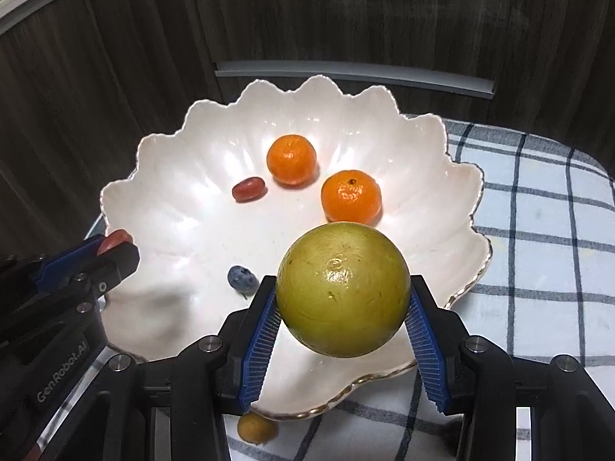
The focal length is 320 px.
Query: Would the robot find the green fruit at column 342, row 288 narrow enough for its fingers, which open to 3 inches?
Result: yes
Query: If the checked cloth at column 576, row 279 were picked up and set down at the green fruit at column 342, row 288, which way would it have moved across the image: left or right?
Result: left
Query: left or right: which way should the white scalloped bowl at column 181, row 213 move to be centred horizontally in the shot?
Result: right
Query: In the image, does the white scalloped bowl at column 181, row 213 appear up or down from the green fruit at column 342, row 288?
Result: up
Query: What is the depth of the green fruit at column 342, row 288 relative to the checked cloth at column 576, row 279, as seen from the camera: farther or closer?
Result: closer
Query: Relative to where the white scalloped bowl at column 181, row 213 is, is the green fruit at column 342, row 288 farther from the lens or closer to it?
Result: closer
